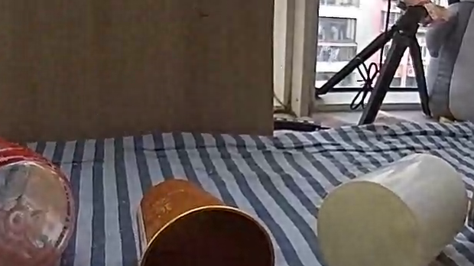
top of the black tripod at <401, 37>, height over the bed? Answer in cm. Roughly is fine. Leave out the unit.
15
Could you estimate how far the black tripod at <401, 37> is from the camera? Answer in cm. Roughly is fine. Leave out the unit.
59
